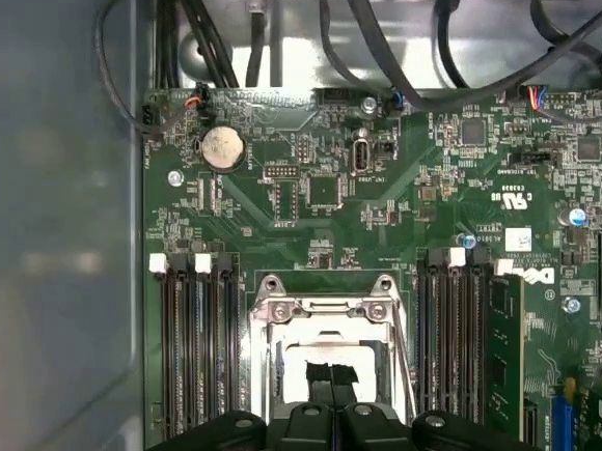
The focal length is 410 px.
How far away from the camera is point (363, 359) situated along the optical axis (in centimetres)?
19.7

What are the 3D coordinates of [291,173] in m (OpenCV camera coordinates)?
(-0.005, -0.026, 0.205)

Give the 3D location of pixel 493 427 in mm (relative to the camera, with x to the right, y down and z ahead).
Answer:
(92, 97, 193)

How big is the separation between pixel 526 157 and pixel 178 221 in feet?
0.572

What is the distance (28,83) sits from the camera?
0.124 m

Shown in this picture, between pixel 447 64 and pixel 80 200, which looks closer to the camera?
pixel 80 200

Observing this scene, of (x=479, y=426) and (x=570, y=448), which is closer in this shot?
(x=479, y=426)

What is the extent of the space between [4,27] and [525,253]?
22.7cm

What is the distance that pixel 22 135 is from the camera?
4.76 inches

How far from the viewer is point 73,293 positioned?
0.148 m

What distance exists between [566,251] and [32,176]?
0.231 metres

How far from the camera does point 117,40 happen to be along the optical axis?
0.182m

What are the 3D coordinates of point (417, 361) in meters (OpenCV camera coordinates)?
(0.058, 0.068, 0.203)

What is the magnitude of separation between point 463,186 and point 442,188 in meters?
0.011

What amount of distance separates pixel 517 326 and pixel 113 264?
0.577ft

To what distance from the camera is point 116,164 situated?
18.3 centimetres

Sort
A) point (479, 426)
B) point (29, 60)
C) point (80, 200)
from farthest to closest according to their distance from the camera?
point (80, 200), point (29, 60), point (479, 426)

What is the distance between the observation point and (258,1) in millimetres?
214

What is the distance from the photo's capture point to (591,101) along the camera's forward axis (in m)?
0.204

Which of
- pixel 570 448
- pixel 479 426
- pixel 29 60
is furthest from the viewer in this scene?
pixel 570 448

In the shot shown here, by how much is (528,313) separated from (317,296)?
0.353 feet

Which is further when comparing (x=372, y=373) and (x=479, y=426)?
(x=372, y=373)

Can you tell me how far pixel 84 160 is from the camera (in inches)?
6.15
